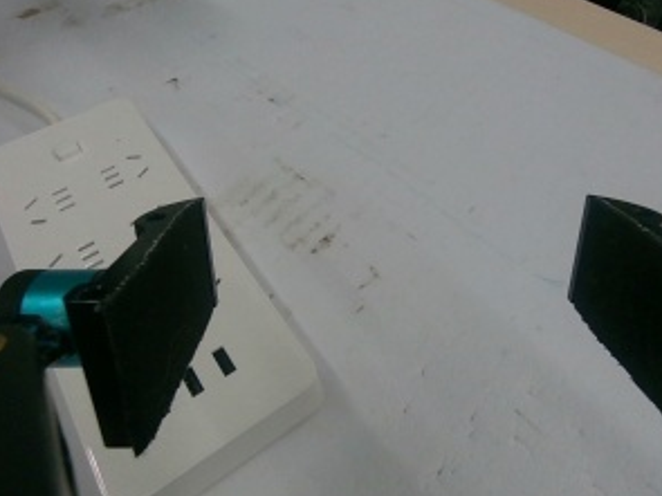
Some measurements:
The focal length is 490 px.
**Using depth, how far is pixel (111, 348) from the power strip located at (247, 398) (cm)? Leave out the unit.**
11.8

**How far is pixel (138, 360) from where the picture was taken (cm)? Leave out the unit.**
8.0

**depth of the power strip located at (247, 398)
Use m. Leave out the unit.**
0.185

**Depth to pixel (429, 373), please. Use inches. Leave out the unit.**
8.5

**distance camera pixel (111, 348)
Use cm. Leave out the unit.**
7.4

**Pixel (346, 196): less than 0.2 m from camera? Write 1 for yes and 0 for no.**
0

